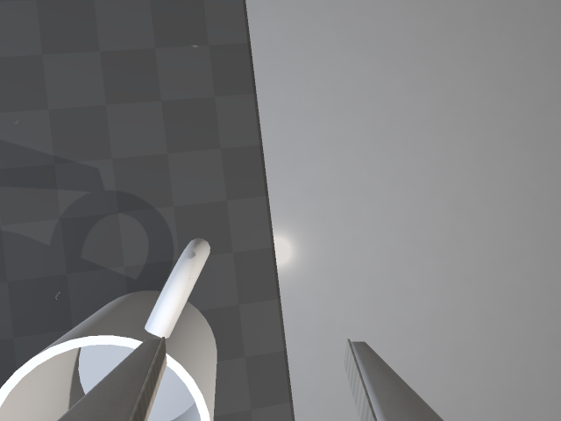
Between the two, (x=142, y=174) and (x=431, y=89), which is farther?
(x=431, y=89)

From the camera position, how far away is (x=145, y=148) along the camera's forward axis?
0.199 m

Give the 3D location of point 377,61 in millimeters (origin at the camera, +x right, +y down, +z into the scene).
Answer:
(260, -401, 1004)

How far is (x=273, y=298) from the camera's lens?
0.679 feet

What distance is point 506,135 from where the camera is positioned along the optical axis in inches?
41.56

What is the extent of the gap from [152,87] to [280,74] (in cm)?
81.8

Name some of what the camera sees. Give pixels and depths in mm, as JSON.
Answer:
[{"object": "mug", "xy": [129, 330], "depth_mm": 129}]

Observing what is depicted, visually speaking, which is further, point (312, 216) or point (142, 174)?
point (312, 216)

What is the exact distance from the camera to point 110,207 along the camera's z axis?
0.641 ft

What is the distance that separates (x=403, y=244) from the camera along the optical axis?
1.002 m

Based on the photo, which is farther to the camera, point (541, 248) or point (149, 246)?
point (541, 248)

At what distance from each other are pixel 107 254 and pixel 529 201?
1178 mm

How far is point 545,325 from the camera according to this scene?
1.059 metres

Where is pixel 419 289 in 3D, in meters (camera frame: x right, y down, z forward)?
(0.373, 0.214, 1.006)

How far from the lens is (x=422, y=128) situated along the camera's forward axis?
3.341 ft

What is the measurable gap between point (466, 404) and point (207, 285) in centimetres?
109.6

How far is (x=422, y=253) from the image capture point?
3.313 feet

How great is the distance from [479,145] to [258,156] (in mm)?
1019
